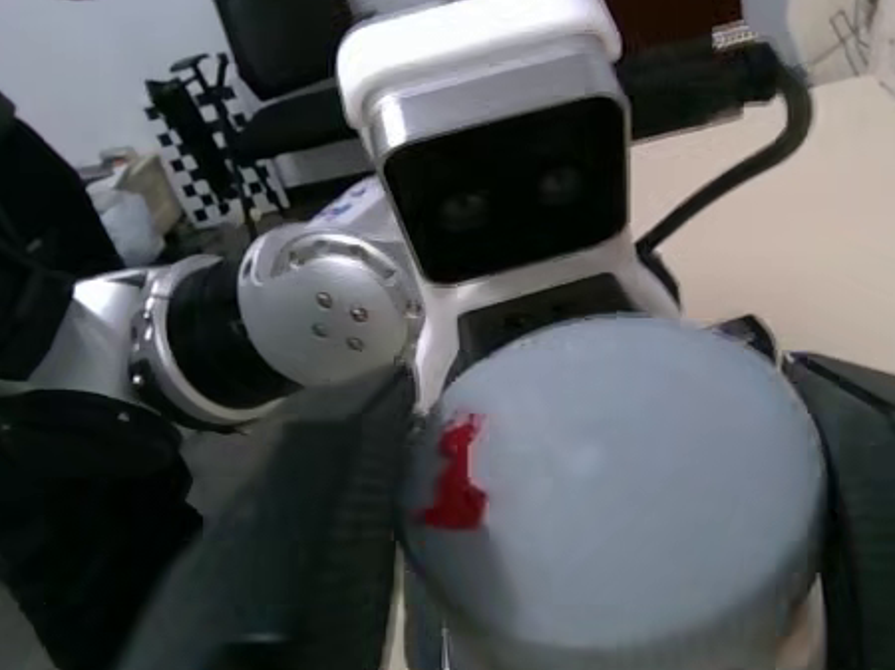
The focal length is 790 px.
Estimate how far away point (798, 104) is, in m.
0.168
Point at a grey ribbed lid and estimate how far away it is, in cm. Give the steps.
Position in the image: (647, 458)
Endpoints: (408, 480), (818, 523)
Apparent size = sqrt((818 - 408)^2 + (523 - 480)^2) = 412 px
Physical size: about 4.3 cm
Distance = focal length * physical size / apparent size = 790 * 4.3 / 412 = 8.2 cm
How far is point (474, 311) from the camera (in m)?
0.162
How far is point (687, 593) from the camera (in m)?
0.072
